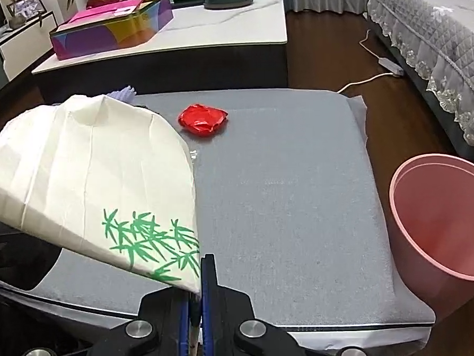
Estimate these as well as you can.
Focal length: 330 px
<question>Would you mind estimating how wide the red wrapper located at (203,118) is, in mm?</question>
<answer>roughly 77 mm</answer>
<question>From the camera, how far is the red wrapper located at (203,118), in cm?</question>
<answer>roughly 52 cm</answer>
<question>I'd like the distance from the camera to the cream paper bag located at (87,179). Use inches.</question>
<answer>roughly 4 in</answer>
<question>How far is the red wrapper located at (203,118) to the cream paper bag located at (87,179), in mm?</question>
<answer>roughly 434 mm</answer>
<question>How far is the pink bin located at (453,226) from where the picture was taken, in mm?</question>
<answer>roughly 471 mm</answer>
